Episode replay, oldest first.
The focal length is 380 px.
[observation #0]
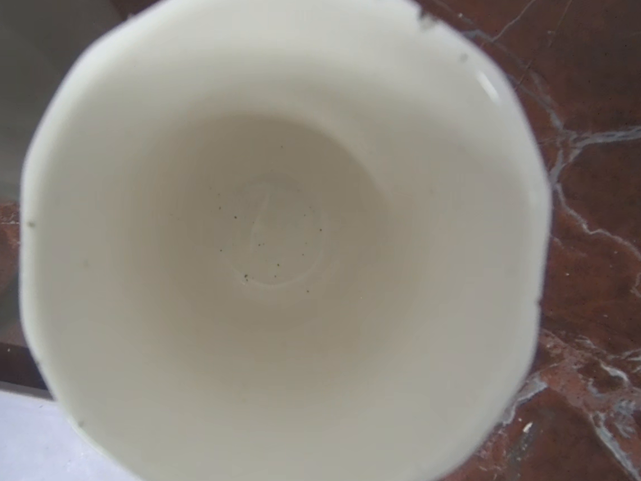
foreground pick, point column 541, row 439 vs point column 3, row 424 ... Point column 3, row 424.
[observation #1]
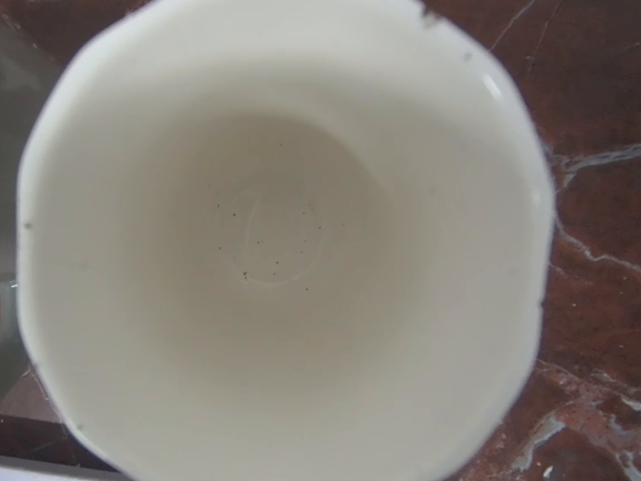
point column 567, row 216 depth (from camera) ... 18.9cm.
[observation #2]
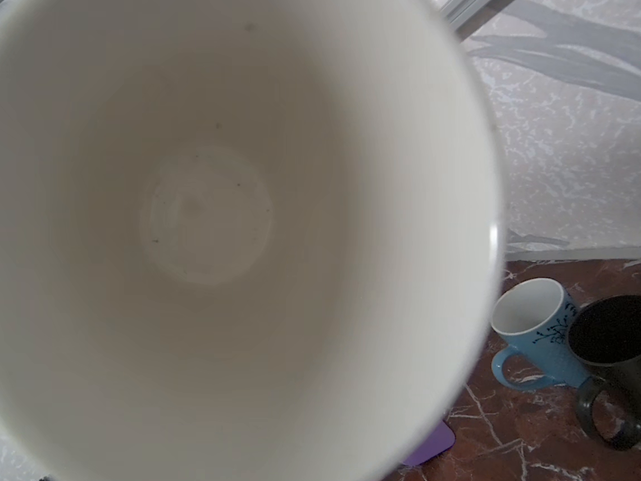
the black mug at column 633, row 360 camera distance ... 37.1cm.
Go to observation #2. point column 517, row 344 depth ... 47.8cm.
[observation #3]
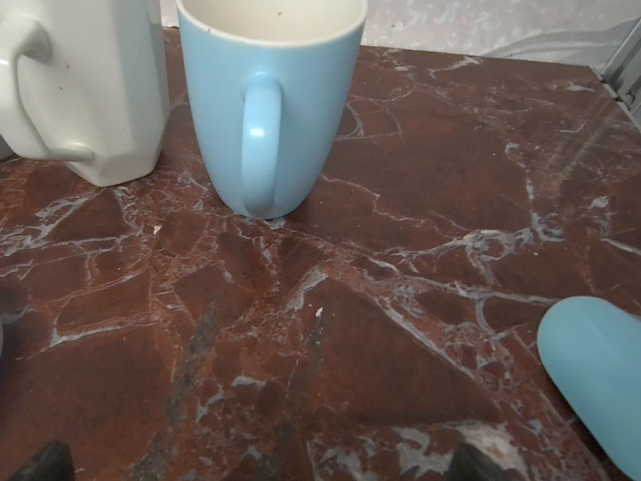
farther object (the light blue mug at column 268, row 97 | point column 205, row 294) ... Point column 205, row 294.
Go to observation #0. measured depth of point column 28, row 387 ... 15.8cm.
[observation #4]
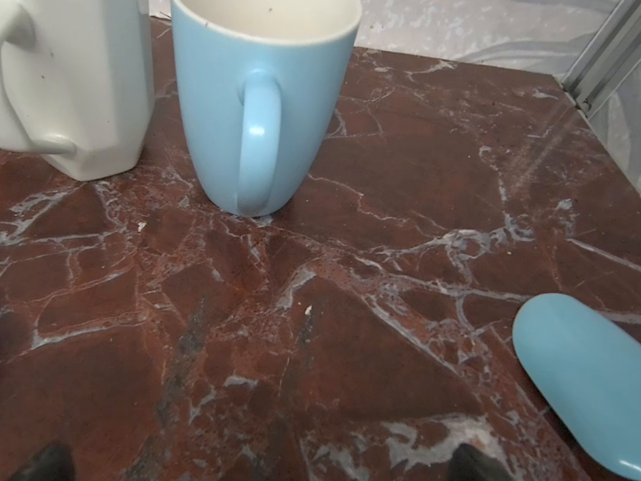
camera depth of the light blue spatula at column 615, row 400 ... 19.3cm.
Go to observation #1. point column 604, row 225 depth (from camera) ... 19.1cm.
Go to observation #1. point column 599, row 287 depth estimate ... 19.3cm.
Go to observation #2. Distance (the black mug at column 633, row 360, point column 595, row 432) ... 7.4cm.
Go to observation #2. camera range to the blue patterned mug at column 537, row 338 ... 46.0cm.
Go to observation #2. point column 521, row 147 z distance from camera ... 61.8cm.
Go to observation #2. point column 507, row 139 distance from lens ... 62.5cm.
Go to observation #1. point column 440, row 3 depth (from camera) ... 17.5cm.
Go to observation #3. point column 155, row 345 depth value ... 16.7cm.
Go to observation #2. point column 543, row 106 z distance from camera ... 55.2cm.
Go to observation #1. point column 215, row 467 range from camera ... 6.7cm.
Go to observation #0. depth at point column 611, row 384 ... 21.4cm.
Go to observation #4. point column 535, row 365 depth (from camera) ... 20.4cm.
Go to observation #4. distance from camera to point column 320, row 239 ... 22.5cm.
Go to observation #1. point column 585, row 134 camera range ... 18.8cm.
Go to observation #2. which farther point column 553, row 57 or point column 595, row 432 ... Point column 553, row 57.
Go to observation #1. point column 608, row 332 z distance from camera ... 19.5cm.
